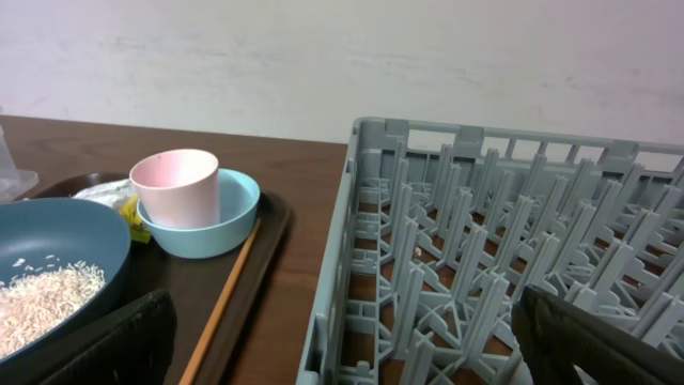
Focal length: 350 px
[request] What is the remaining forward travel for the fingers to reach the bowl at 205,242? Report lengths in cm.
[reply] Around 20.5 cm
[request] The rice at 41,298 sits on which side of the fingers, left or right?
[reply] Left
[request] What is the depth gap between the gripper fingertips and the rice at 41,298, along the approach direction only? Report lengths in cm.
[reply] Around 14.8 cm
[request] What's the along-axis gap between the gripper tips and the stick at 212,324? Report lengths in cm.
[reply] Around 13.4 cm
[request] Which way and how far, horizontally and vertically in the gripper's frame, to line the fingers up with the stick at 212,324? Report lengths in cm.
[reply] Left by 10.2 cm, then down by 14.1 cm
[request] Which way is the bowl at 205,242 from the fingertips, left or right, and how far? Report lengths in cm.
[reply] Left by 12.7 cm
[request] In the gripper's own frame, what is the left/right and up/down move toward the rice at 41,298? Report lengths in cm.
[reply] Left by 24.7 cm, then down by 12.8 cm
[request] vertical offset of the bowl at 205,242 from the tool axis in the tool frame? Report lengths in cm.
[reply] Down by 10.9 cm
